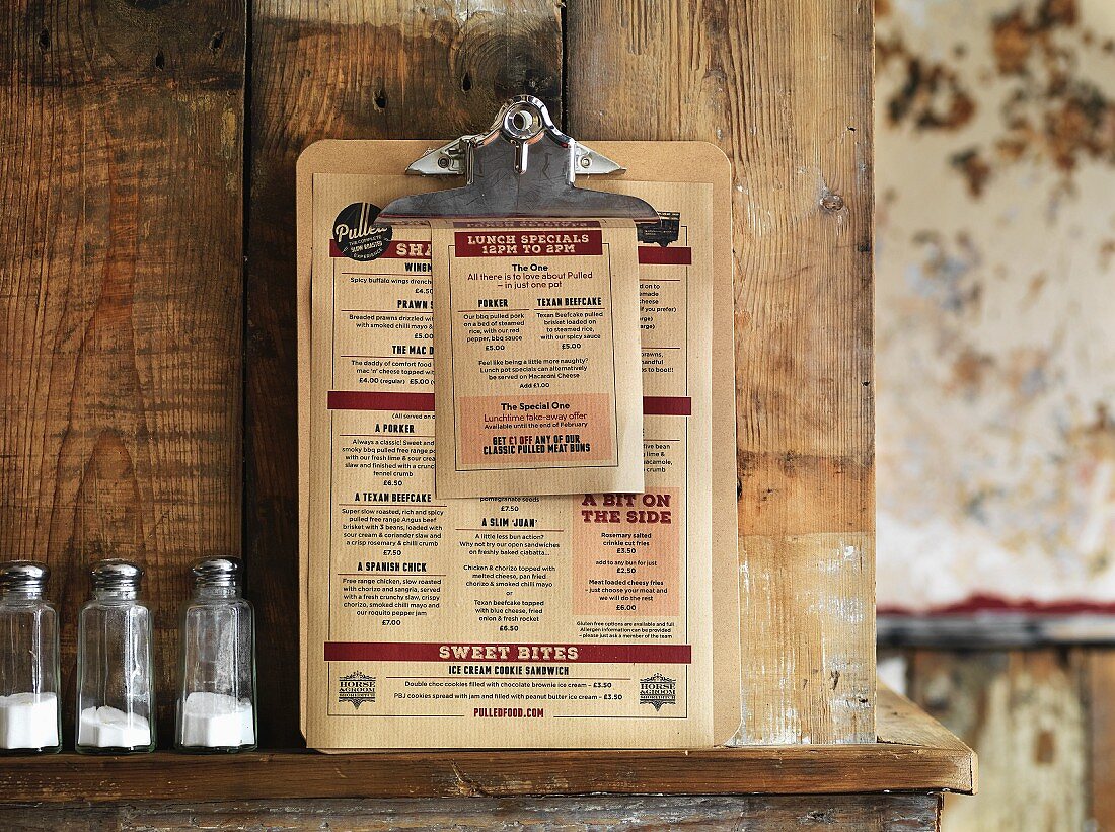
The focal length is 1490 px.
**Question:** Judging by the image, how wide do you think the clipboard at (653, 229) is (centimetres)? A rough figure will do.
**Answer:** approximately 27 cm

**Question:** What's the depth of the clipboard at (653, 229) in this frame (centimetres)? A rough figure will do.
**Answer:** approximately 78 cm

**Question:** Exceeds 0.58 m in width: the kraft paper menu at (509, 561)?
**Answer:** nope

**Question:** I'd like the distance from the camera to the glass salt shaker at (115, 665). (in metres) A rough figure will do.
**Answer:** approximately 0.76 m

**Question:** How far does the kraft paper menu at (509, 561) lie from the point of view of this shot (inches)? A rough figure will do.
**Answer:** approximately 30 in

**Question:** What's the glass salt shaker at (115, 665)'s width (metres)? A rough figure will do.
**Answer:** approximately 0.04 m

